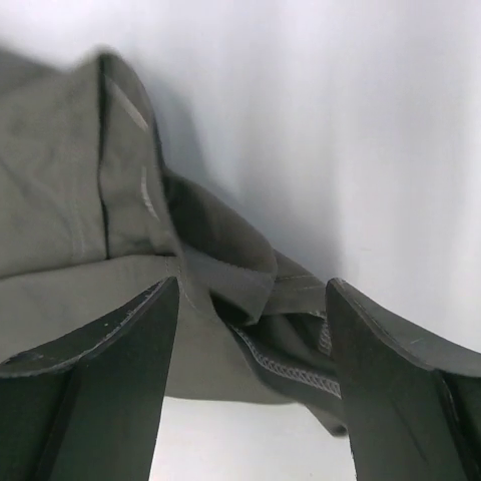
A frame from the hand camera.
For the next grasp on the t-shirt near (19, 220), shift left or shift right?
left
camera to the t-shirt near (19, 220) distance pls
23.1 cm
